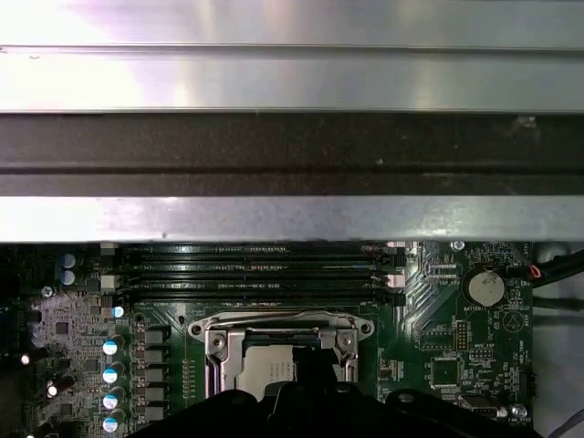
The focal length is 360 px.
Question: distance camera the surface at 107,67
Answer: about 21.4 cm

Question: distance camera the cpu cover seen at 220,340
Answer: about 19.5 cm

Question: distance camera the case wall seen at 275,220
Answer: about 5.3 cm

